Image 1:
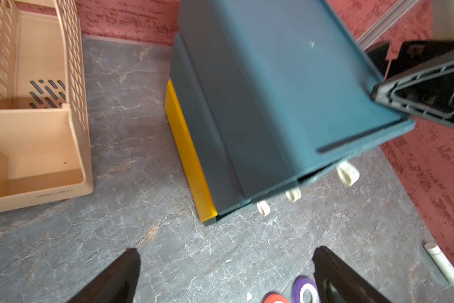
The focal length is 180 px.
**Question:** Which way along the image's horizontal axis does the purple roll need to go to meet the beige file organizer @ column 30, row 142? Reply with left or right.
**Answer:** left

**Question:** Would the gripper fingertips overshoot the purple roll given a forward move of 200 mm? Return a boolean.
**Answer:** True

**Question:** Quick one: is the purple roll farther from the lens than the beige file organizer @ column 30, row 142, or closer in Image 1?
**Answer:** farther

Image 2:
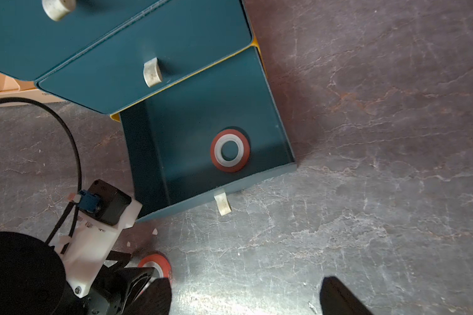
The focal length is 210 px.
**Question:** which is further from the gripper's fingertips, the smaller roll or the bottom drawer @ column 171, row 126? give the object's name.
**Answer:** bottom drawer

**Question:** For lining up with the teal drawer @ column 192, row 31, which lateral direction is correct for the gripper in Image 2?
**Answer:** left

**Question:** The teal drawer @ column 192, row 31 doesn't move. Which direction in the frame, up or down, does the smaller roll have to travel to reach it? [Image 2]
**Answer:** up

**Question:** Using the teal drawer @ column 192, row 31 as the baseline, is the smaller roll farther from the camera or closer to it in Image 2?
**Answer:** farther

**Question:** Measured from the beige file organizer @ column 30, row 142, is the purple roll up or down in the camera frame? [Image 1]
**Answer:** down

